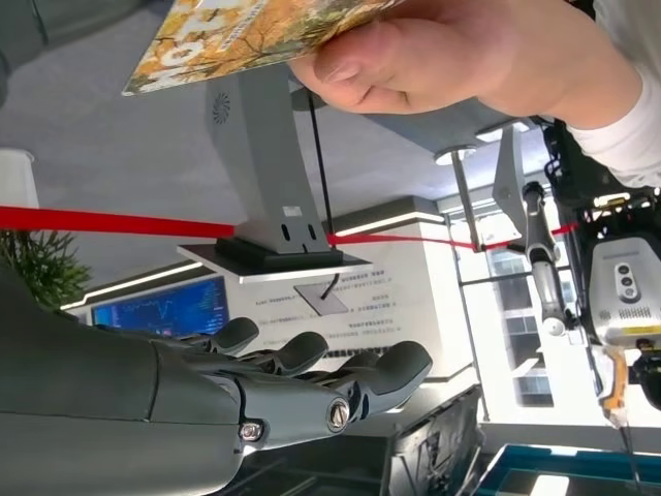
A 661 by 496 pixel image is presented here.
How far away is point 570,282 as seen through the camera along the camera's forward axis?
1779mm

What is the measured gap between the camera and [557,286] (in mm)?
1737

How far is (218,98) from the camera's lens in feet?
4.888

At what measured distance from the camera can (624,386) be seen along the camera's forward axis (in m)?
1.510
